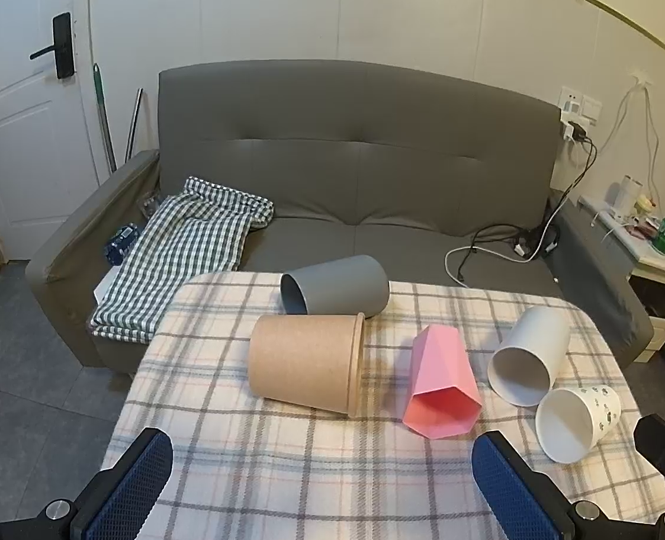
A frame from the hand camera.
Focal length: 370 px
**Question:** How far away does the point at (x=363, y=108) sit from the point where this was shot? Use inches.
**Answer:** 34.7

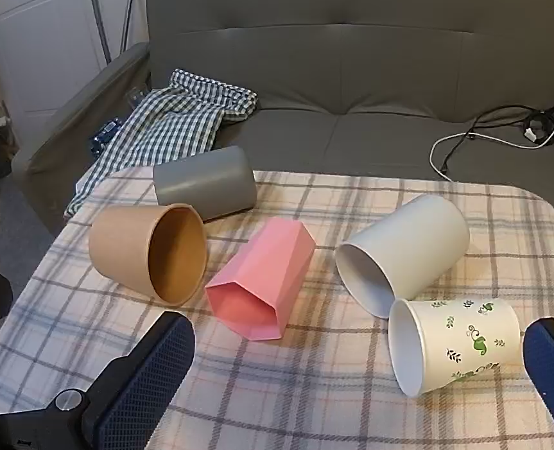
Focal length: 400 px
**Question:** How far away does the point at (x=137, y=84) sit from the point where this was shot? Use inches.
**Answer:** 42.6

